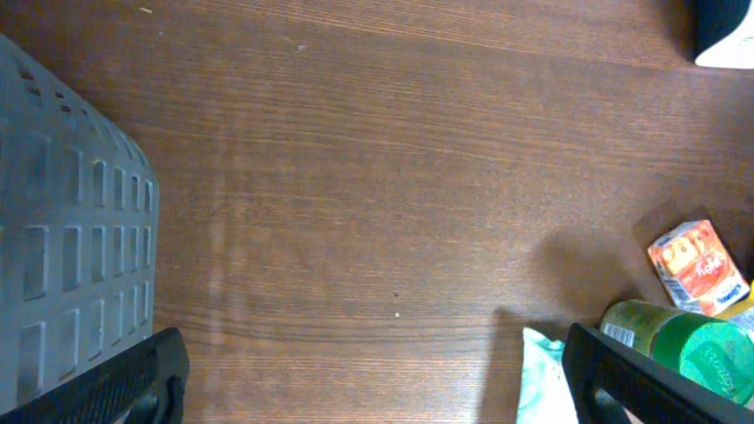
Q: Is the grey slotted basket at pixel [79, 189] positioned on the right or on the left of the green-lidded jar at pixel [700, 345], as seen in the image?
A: left
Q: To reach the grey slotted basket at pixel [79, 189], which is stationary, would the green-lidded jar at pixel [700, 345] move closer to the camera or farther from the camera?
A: closer
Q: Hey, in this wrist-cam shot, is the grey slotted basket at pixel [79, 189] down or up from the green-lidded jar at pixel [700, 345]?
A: up
